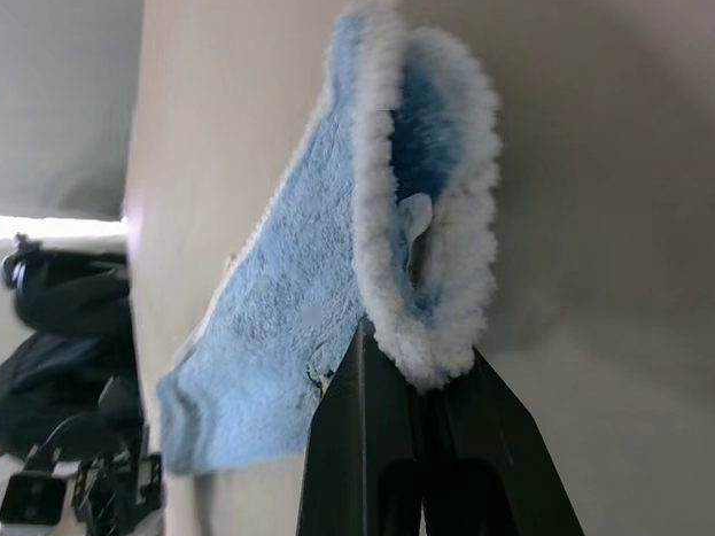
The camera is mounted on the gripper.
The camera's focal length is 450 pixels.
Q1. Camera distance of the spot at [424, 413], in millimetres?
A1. Estimated at 67 millimetres.

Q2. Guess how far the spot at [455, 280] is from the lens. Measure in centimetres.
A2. Approximately 7.4 centimetres.

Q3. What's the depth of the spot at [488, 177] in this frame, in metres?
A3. Somewhere near 0.081 metres.

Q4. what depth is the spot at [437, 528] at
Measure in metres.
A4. It's about 0.066 metres away.

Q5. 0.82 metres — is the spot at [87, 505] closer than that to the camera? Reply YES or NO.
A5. YES.

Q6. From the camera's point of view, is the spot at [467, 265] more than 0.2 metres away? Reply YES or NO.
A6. NO.

